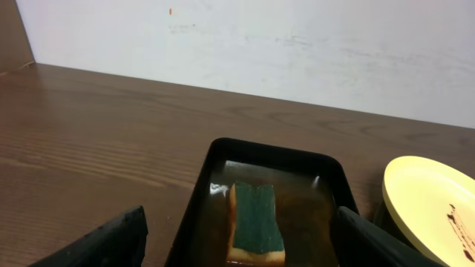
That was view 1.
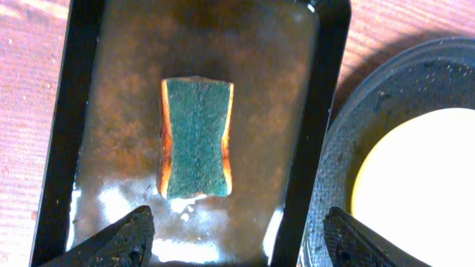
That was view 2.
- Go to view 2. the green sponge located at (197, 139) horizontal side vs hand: left
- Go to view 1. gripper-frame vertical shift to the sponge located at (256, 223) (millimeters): 118 down
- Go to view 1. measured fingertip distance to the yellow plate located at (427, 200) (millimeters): 348
